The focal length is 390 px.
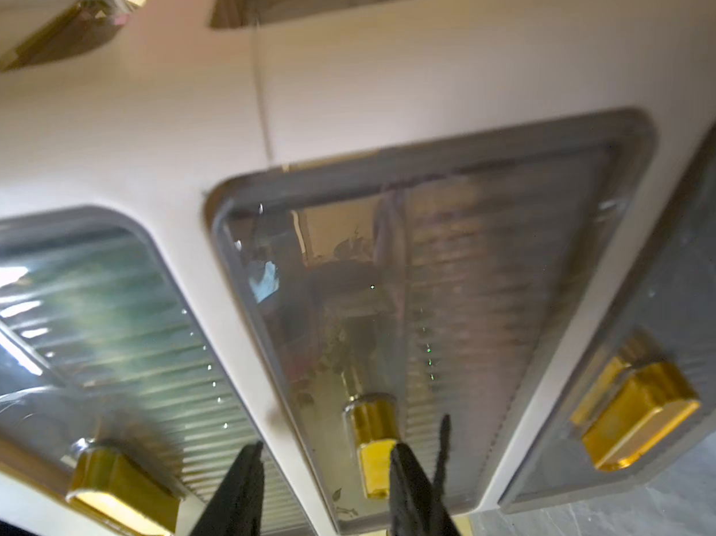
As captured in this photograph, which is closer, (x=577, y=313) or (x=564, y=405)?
(x=577, y=313)

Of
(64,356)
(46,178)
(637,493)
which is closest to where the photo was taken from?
(46,178)

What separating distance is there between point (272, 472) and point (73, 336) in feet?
0.240

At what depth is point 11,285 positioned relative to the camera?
0.058 m

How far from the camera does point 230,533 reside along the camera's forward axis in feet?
0.229

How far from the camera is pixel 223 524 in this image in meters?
0.069

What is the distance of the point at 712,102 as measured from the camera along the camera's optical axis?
0.196 ft

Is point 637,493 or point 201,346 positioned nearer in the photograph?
point 201,346

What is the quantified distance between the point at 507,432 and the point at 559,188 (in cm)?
8.8

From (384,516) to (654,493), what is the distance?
0.139m

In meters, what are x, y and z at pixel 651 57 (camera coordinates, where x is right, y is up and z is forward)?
(0.039, 0.027, 0.055)

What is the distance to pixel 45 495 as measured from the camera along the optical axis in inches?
3.95

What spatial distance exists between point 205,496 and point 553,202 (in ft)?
0.419

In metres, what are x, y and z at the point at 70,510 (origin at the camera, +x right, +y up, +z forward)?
(-0.084, -0.066, 0.108)

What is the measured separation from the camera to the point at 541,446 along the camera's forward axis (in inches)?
5.48

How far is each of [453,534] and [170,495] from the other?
0.091 m

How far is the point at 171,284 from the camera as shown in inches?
2.52

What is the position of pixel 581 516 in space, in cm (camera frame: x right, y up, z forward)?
(14.3, -15.0, 27.9)

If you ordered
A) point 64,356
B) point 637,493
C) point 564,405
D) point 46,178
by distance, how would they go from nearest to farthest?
point 46,178 < point 64,356 < point 564,405 < point 637,493

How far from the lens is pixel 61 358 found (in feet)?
0.240

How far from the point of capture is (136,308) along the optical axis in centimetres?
6.7

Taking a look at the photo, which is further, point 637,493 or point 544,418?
point 637,493

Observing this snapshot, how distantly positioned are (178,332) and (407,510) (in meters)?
0.053
